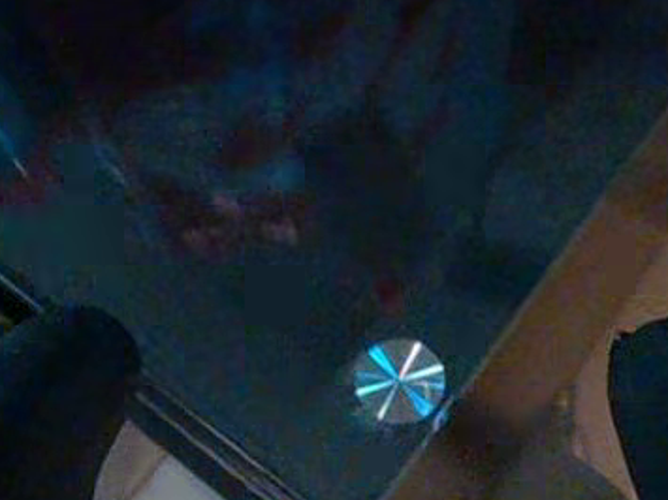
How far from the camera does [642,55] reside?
0.953ft

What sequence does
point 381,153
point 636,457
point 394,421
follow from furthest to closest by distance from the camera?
point 381,153 → point 394,421 → point 636,457

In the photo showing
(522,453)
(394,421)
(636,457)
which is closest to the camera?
(636,457)

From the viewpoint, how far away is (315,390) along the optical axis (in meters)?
0.242

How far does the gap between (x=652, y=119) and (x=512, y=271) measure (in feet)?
0.262

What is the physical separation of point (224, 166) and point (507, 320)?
12.0 cm

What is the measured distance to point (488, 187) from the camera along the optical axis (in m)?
0.273

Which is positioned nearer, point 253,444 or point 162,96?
point 253,444

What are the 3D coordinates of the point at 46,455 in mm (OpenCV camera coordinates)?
(-28, 20, 70)

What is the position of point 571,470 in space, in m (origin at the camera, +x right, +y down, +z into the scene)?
(0.242, 0.229, 0.772)

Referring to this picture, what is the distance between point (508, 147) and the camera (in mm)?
279

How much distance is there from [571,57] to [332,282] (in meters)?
0.128

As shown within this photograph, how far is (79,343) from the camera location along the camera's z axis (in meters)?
0.083

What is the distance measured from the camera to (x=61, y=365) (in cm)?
7.8

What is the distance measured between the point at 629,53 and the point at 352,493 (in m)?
0.192

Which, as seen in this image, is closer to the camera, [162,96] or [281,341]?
[281,341]

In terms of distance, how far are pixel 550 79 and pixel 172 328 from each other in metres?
0.167

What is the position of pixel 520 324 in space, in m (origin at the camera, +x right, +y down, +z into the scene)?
(0.061, 0.025, 0.252)

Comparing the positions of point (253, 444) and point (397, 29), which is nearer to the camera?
point (253, 444)

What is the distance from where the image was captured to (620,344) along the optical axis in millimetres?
100

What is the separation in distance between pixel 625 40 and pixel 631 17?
0.039ft

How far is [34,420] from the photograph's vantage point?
6.9cm

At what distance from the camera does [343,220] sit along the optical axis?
0.896 ft
